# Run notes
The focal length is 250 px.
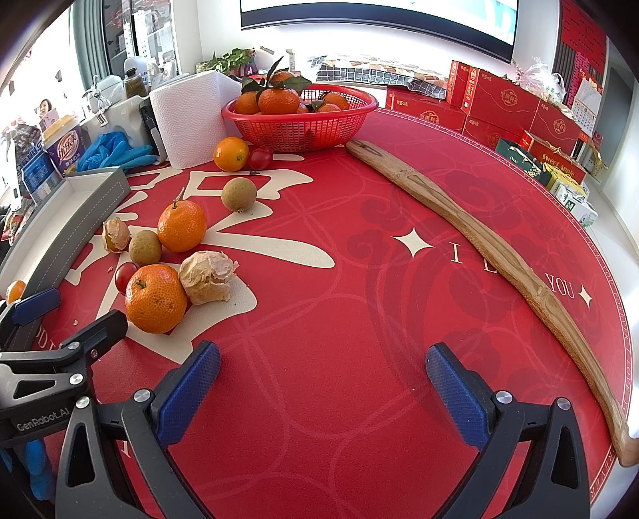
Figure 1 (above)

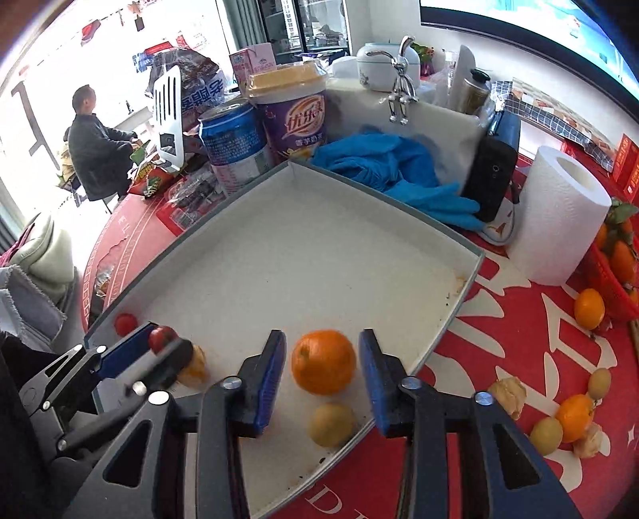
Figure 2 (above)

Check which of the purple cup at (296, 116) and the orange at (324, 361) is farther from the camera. the purple cup
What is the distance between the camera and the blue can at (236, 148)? roughly 19.4 centimeters
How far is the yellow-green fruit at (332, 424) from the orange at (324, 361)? roughly 3.5 centimeters
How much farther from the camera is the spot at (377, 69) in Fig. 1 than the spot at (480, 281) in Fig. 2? 83.3 centimeters
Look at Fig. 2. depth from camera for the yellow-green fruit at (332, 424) roughly 10.9 centimeters
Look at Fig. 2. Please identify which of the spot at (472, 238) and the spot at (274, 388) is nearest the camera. the spot at (274, 388)
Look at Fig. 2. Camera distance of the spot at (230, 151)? roughly 19.5 centimeters
